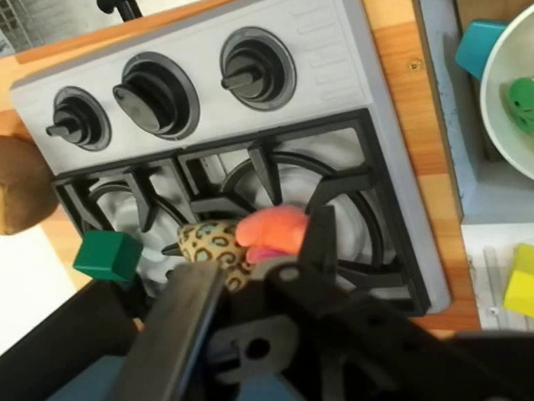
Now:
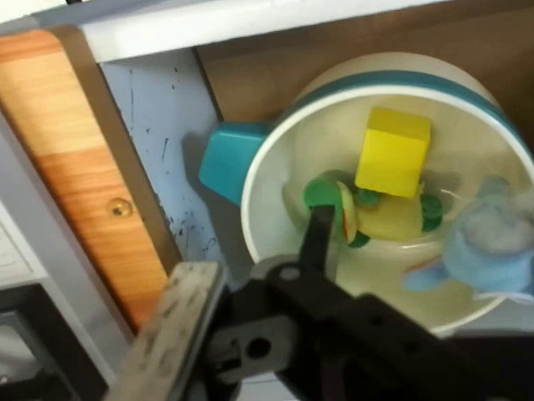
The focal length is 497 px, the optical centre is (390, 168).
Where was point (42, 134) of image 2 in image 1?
[378, 14]
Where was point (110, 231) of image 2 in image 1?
[406, 81]
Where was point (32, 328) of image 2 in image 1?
[362, 134]
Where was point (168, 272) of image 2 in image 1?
[436, 115]
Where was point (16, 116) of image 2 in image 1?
[368, 2]
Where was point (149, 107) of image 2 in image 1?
[430, 7]
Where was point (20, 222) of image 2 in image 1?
[364, 67]
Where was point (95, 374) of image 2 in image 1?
[388, 176]
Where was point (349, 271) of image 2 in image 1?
out of view
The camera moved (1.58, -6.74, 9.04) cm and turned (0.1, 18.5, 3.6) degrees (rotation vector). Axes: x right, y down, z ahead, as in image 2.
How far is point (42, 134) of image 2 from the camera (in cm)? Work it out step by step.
Same point in image 1: (378, 14)
Lens distortion: small
Corrected for the turn = (378, 14) rotated by (-0.1, -18.5, -3.6) degrees = (200, 11)
Shift in x = 200 - 42 = 158 px
Pixels from centre = 200 - 390 = -190 px
Depth = (focal length * move right - pixels from centre * move ahead) / shift = (497 * 1.58 - (-190) * 9.04) / 158 = (785.26 - (-1717.6)) / 158 = 2502.86 / 158 = 15.8 cm
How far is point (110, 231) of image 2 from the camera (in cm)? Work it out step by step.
Same point in image 1: (406, 81)
Lens distortion: small
Corrected for the turn = (406, 81) rotated by (-0.1, -18.5, -3.6) degrees = (236, 82)
Shift in y = 82 - 231 = -149 px
Pixels from centre = 82 - 168 = -86 px
Depth = (focal length * move down - pixels from centre * move ahead) / shift = (497 * (-6.74) - (-86) * 9.04) / (-149) = (-3349.78 - (-777.44)) / (-149) = -2572.34 / (-149) = 17.3 cm
